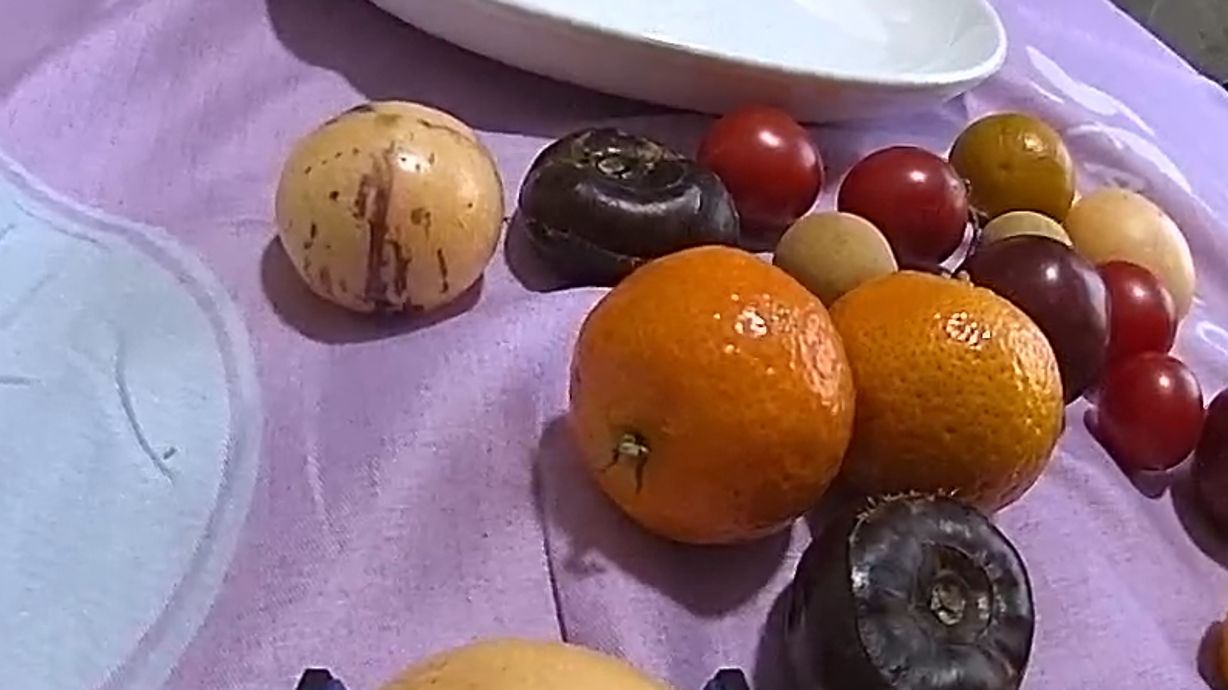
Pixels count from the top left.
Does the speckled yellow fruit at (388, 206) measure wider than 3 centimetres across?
Yes.
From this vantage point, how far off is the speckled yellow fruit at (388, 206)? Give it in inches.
6.3 inches.
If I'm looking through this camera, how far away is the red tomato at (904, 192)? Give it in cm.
20.7 centimetres.
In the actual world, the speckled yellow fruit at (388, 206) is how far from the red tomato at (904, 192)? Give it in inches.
4.9 inches.
